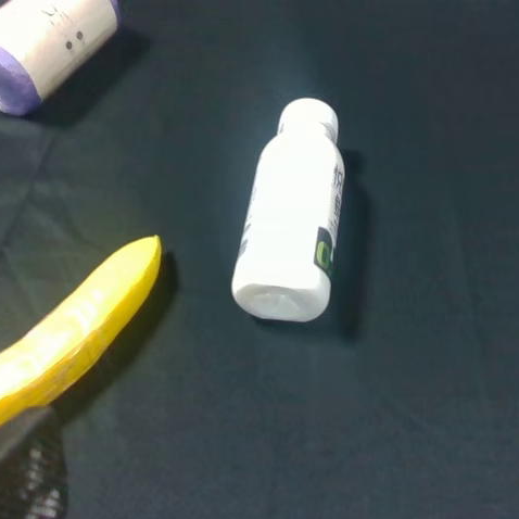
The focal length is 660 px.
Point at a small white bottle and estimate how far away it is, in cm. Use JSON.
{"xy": [291, 213], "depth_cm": 39.8}
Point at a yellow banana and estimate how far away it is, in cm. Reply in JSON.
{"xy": [51, 342], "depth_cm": 35.6}
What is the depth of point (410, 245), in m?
0.433
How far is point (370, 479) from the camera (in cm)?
34.8
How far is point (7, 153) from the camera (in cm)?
48.0
